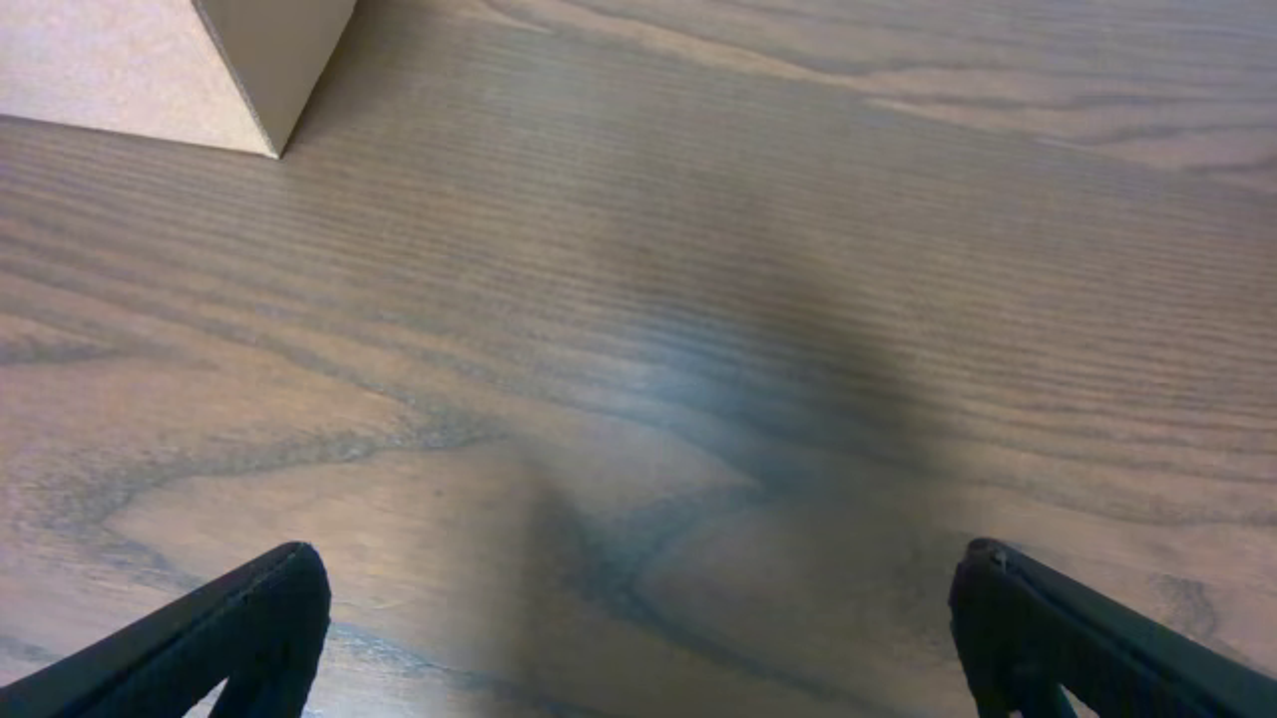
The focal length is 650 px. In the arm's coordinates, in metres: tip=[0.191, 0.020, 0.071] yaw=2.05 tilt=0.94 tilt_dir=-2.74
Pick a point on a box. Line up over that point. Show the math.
Box: at (188, 70)
Spot straight below the gripper: (600, 648)
Offset right in the image: about -0.137 m
Offset up in the image: about 0.163 m
Image right, in the arm's axes = (cos(yaw), sin(yaw)) = (cos(2.05), sin(2.05)) = (-0.461, 0.887)
Image up, in the arm's axes = (-sin(yaw), cos(yaw)) = (-0.887, -0.461)
Move = offset right * image right + offset up * image up = -0.137 * (-0.461, 0.887) + 0.163 * (-0.887, -0.461) = (-0.081, -0.197) m
Target = tip + move = (0.191, 0.020) + (-0.081, -0.197) = (0.110, -0.177) m
Distance to move = sqrt((-0.081)^2 + (-0.197)^2) = 0.213 m
Lined up already (within 0.02 m)? 0.213 >= 0.02, so no
